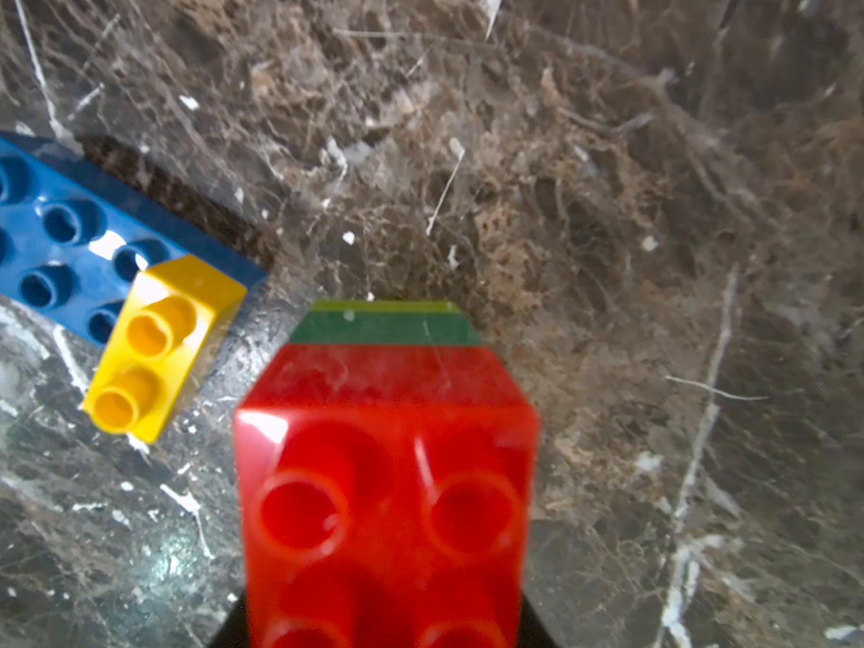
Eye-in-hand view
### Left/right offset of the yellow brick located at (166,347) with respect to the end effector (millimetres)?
Should be 41 millimetres left.

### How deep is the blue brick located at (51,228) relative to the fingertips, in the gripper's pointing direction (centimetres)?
The blue brick located at (51,228): 2.1 centimetres.

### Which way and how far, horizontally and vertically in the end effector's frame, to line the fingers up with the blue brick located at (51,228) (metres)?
The gripper should go 0.075 metres left and 0.064 metres up.

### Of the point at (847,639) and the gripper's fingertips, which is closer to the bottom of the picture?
The point at (847,639) is closer to the bottom edge than the gripper's fingertips.

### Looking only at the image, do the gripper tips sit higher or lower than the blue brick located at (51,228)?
In the image, the gripper tips appear lower than the blue brick located at (51,228).

